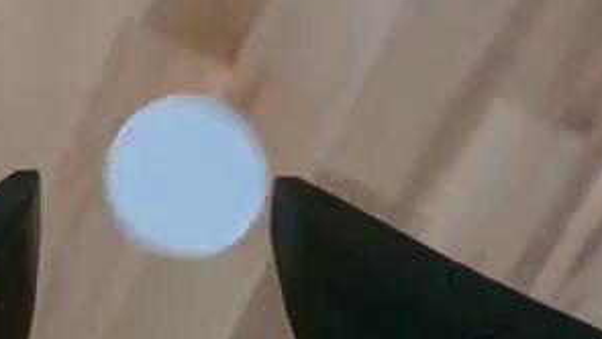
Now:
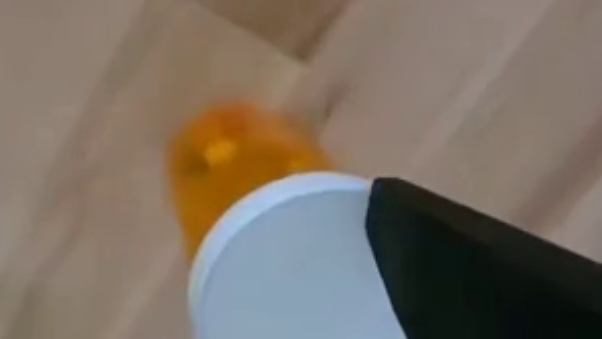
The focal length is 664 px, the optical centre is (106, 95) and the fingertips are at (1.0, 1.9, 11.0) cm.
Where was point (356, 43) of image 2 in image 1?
[265, 49]
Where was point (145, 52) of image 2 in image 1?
[121, 66]
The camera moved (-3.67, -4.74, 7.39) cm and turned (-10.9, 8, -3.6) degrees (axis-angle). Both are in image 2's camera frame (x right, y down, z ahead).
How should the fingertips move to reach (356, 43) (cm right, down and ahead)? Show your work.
Same point in image 1: (265, 49)
Lens distortion: small
Corrected for the turn = (265, 49) rotated by (10.9, -8, 3.6) degrees = (179, -71)
Shift in x = 179 − 356 = -177 px
Pixels from centre = 179 − 106 = 73 px
Depth = (focal length × move right − pixels from centre × move ahead) / shift = (664 × (-3.67) − 73 × 7.39) / (-177) = (-2436.88 − 539.47) / (-177) = -2976.35 / (-177) = 16.8 cm
Right of the camera = (x − centre x) × depth / focal length = (356 − 106) × 16.8 / 664 = 6.3 cm
Down from the camera = (y − centre y) × depth / focal length = (43 − 95) × 16.8 / 664 = -1.3 cm
Offset = (right, down, depth) − fingertips = (6.3, -1.3, 16.8) − (1.0, 1.9, 11.0) = (5.3, -3.2, 5.8) cm
Between the fingers? no
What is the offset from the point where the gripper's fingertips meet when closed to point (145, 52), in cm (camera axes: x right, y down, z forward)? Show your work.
Same point in image 1: (121, 66)
Lens distortion: small
Corrected for the turn = (121, 66) rotated by (10.9, -8, 3.6) degrees = (33, -66)
Shift in y = -66 − 52 = -118 px
Pixels from centre = -66 − 95 = -161 px
Depth = (focal length × move down − pixels from centre × move ahead) / shift = (664 × (-4.74) − (-161) × 7.39) / (-118) = (-3147.36 − (-1189.79)) / (-118) = -1957.57 / (-118) = 16.6 cm
Right of the camera = (x − centre x) × depth / focal length = (145 − 106) × 16.6 / 664 = 1.0 cm
Down from the camera = (y − centre y) × depth / focal length = (52 − 95) × 16.6 / 664 = -1.1 cm
Offset = (right, down, depth) − fingertips = (1.0, -1.1, 16.6) − (1.0, 1.9, 11.0) = (0.0, -3.0, 5.6) cm
Between the fingers? no
